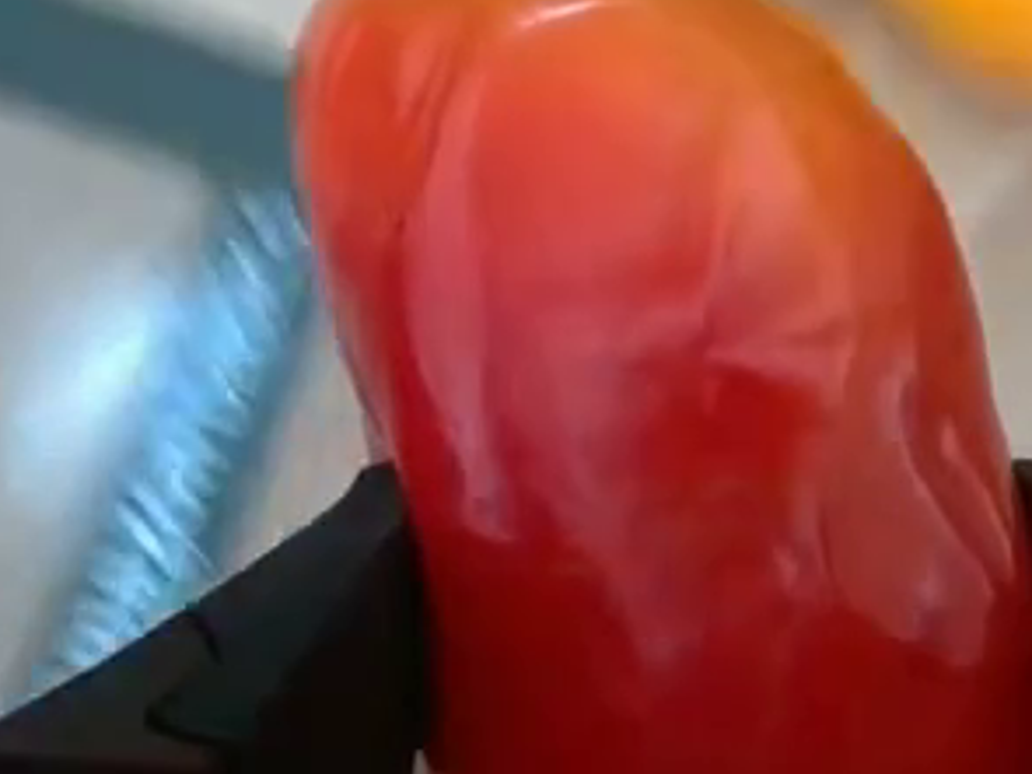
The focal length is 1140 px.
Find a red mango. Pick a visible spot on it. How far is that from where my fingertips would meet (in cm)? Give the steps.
Where the fingertips would meet: pixel (706, 524), depth: about 11.0 cm
Red mango: pixel (750, 754), depth: about 8.3 cm
Forward = object depth - fingertip depth = 8.3 - 11.0 = -2.7 cm
Right of the fingertips: about 0.1 cm
Down from the fingertips: about 1.2 cm
Distance = sqrt(forward^2 + right^2 + down^2) = sqrt((-2.7)^2 + 0.1^2 + 1.2^2) = 3.0 cm
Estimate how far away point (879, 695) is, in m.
0.082
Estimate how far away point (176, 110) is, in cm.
19.8
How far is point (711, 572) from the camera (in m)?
0.084
